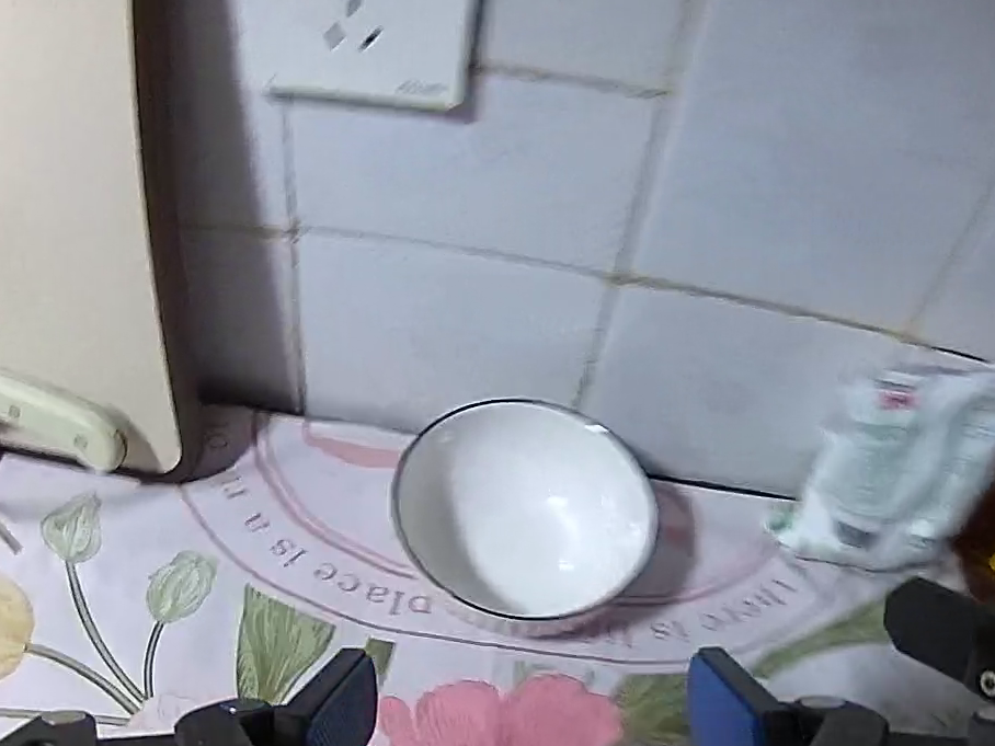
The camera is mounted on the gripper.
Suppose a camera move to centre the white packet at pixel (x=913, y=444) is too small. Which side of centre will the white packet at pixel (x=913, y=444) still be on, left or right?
Right
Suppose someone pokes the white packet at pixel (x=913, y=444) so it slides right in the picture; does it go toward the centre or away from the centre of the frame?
Away from the centre
